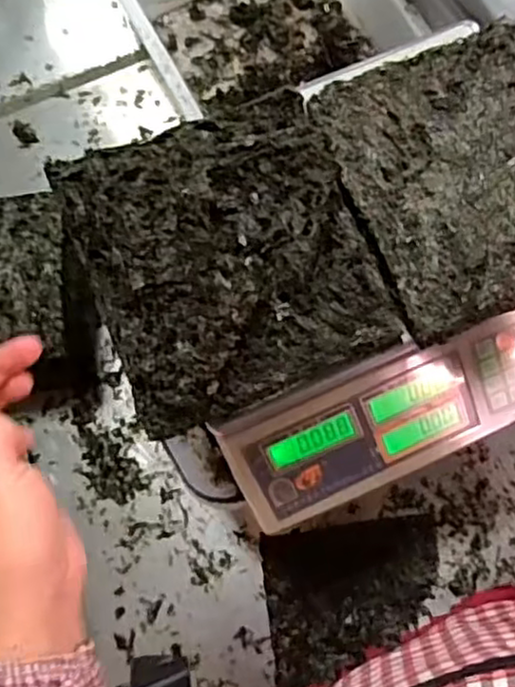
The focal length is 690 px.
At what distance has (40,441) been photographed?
0.775m

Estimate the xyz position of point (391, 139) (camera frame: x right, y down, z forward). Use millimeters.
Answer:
(97, -147, 486)

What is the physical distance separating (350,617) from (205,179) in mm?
447

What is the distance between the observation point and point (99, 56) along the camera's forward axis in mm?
922

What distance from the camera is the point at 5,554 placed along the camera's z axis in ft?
1.040

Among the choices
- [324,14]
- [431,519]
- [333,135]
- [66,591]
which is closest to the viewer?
[66,591]

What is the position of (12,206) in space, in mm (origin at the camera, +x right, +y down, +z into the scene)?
(-242, -139, 755)

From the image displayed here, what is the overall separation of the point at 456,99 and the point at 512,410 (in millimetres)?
248

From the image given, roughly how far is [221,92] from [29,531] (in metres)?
0.662

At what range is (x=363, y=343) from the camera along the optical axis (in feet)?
1.464

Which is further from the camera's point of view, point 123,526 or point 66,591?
point 123,526

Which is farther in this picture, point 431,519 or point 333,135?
point 431,519

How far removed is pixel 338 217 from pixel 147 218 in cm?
12.6

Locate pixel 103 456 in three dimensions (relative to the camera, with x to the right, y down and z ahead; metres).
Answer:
(-0.158, 0.120, 0.762)

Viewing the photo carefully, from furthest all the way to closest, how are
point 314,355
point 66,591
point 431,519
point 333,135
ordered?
point 431,519 → point 333,135 → point 314,355 → point 66,591

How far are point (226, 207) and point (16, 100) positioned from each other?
0.562 metres

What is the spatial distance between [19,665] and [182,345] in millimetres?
195

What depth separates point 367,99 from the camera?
49.6 cm

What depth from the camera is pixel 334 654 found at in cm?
66.1

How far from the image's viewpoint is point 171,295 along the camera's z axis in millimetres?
453

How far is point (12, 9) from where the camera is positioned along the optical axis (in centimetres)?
96.0

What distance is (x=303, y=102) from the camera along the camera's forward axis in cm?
50.0
